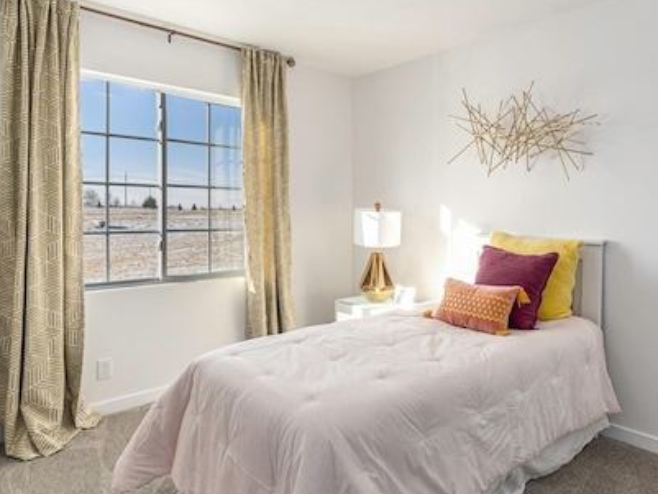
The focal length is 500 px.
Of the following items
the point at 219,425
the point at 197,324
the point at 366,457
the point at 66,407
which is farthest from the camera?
the point at 197,324

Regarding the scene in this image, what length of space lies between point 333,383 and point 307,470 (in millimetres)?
349

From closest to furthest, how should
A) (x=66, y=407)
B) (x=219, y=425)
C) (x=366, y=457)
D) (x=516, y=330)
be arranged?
(x=366, y=457)
(x=219, y=425)
(x=516, y=330)
(x=66, y=407)

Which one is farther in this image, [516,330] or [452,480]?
[516,330]

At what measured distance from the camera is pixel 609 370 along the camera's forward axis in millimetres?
2694

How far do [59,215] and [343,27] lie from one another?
2.03 metres

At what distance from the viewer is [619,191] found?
261 cm

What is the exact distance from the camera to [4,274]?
2760 mm

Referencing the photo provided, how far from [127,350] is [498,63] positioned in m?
3.05

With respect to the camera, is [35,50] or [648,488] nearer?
[648,488]

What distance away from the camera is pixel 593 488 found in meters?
2.21

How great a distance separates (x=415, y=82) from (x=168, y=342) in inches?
102

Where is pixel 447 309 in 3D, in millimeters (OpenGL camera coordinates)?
(638, -329, -2636)

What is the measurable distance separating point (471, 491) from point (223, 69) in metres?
3.09

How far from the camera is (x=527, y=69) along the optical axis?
9.84 ft

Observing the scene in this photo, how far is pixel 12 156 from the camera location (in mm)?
2760

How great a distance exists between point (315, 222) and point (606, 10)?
2.58 metres

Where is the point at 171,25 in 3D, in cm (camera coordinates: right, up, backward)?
(-103, 146, -328)

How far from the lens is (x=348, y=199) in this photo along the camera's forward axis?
14.6 ft

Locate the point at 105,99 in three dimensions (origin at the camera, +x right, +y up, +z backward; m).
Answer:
(-1.41, 0.95, -3.24)

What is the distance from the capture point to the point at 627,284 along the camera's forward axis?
2.60m

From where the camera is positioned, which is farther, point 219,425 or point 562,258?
point 562,258

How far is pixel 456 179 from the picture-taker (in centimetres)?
350
